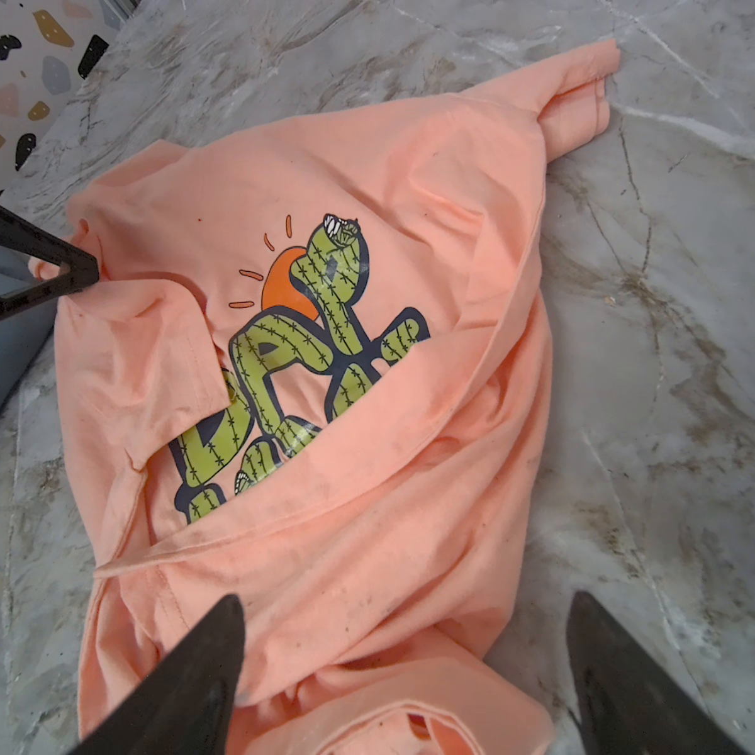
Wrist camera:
<question>Would the hand remain short of the peach fabric at (367,552) following a 100mm forward move along its axis? Return a boolean.</question>
<answer>False</answer>
<question>lateral offset of the peach fabric at (367,552) from the gripper fingers?</question>
<answer>Left 15mm</answer>
